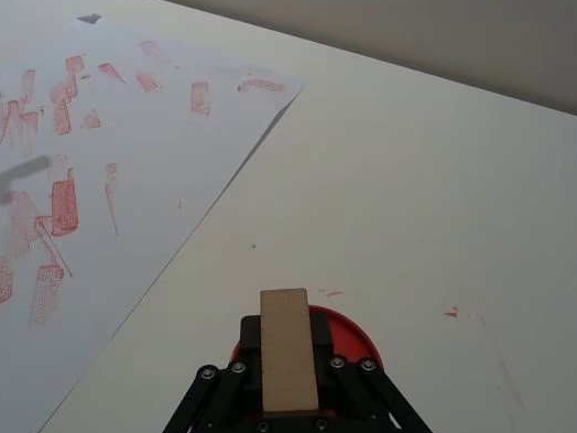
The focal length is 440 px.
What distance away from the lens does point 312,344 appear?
0.148 meters

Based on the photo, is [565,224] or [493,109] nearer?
[565,224]

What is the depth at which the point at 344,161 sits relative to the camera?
11.48 inches

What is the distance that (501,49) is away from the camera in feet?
1.093

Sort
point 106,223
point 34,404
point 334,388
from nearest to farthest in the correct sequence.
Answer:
1. point 334,388
2. point 34,404
3. point 106,223

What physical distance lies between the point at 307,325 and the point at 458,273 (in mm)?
128

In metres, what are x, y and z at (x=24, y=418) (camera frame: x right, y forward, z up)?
(-0.112, 0.178, -0.086)

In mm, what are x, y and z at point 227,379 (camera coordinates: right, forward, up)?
(-20, 138, -52)

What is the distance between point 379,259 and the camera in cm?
24.7

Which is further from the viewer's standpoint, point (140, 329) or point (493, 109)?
point (493, 109)

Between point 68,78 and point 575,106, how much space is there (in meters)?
0.389

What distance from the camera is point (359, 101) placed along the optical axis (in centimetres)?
32.9

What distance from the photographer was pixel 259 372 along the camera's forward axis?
0.469 feet

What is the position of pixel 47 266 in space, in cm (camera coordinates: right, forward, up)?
(-12.6, 22.1, -2.6)

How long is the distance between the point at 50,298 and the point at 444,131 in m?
0.272

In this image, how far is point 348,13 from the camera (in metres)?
0.358

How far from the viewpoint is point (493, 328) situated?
0.224 metres

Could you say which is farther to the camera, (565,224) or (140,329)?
(565,224)

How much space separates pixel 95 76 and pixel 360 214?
22.5cm

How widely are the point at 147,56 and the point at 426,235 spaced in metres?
0.255

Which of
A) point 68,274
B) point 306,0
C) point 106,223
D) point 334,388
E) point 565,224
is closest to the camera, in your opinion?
point 334,388

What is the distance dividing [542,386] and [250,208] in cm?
17.4

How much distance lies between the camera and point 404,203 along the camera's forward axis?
274 mm
